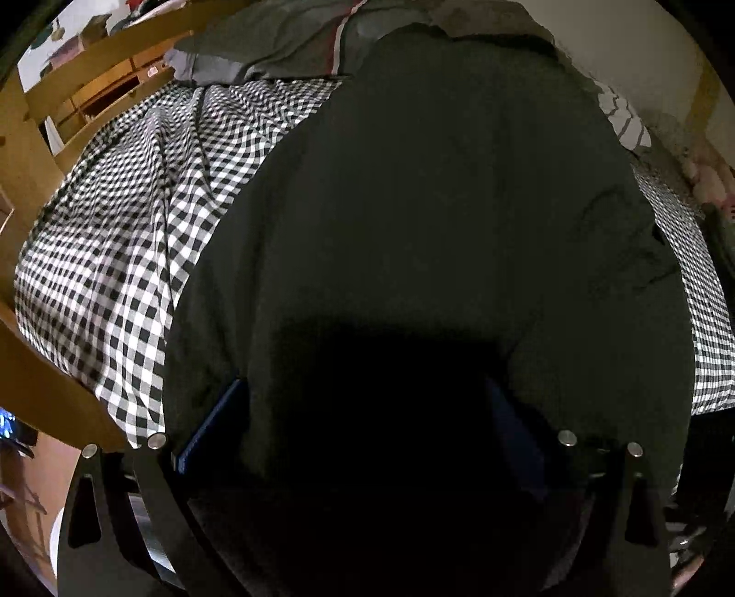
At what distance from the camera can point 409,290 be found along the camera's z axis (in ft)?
0.326

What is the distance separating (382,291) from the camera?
10.0 centimetres

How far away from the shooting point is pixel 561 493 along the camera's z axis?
46 mm

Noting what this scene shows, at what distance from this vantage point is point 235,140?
0.749 feet

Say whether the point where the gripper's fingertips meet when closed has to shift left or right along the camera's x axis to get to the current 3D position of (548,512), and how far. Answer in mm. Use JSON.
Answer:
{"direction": "right", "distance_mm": 42}

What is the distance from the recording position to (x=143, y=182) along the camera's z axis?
203 mm

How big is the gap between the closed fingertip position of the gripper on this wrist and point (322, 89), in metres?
0.396

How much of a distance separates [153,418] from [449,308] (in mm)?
162

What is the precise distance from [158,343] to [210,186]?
13.0cm

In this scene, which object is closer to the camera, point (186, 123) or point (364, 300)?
point (364, 300)

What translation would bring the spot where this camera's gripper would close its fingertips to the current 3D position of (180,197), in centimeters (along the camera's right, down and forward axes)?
(-13.8, -11.8, 3.9)

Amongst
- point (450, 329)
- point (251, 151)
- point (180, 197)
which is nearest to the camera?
point (450, 329)

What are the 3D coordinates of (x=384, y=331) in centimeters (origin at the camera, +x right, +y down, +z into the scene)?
(0.7, 0.8, 9.9)

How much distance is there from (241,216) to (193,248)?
0.063 m

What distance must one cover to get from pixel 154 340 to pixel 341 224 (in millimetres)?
125

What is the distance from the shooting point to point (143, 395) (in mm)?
120

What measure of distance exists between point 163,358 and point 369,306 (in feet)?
0.396

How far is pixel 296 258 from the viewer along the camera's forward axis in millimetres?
103

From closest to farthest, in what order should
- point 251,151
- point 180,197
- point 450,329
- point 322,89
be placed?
point 450,329, point 180,197, point 251,151, point 322,89

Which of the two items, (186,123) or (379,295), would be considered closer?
(379,295)

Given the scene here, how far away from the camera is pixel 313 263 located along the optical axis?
0.102 m

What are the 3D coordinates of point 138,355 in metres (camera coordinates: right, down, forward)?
(-0.132, 0.028, 0.125)

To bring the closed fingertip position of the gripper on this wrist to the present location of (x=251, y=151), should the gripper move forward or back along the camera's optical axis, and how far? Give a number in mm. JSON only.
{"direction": "forward", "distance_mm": 86}

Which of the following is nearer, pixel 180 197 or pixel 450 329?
pixel 450 329

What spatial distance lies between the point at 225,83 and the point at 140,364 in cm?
47.9

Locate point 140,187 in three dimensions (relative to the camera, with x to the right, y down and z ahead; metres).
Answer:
(-0.225, -0.121, 0.200)

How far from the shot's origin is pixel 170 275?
14.1 centimetres
